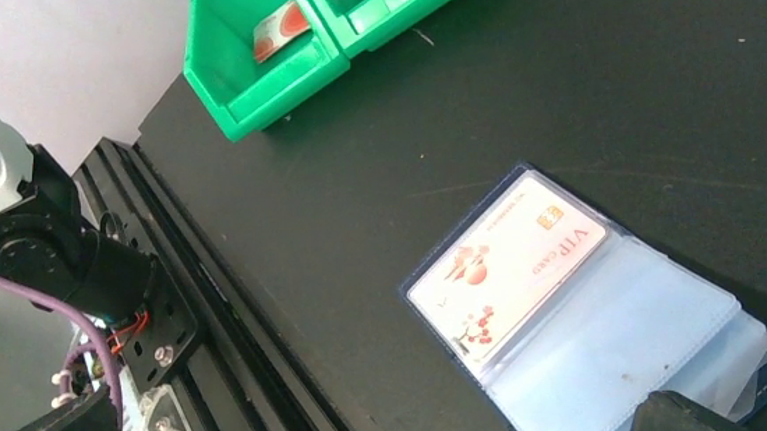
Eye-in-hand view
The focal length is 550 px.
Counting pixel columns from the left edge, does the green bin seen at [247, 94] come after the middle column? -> No.
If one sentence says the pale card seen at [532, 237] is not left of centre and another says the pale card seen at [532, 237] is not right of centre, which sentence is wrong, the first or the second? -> The second.
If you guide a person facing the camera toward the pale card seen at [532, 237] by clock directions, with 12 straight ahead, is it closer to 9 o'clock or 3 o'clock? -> 9 o'clock.
